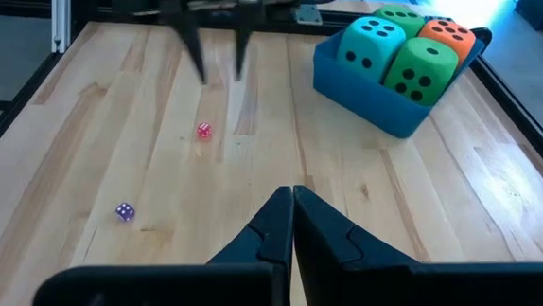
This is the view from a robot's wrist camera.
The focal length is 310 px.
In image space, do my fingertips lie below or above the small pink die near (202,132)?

Below.

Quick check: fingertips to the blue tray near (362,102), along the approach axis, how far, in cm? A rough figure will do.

34cm.

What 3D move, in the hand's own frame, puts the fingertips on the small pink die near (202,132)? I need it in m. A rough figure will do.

0.10m left, 0.06m down and 0.29m forward.

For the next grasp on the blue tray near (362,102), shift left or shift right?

Right.

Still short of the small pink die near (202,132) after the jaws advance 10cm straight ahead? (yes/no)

Yes.

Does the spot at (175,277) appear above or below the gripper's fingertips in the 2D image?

Below.

